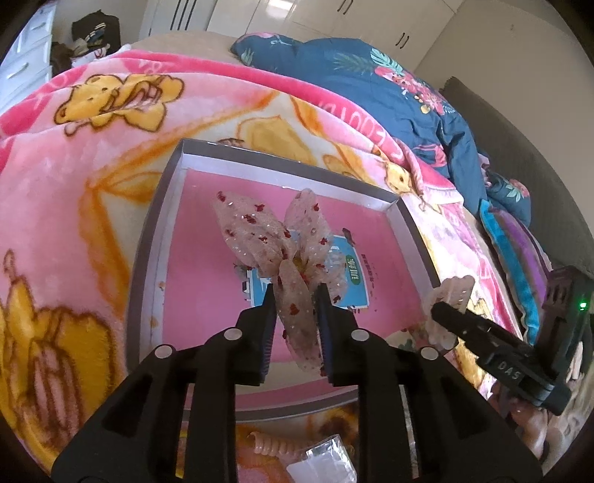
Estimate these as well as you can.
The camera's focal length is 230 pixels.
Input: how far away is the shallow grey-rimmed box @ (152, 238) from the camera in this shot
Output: It's 5.5 inches away.
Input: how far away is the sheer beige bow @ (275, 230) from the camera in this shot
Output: It's 5.3 inches away.
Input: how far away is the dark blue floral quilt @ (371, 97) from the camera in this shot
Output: It's 16.6 inches away.
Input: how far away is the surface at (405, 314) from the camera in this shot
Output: It's 9.2 inches away.
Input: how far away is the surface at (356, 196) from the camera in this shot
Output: It's 11.8 inches away.
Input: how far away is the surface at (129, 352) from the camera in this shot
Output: It's 3.3 inches away.
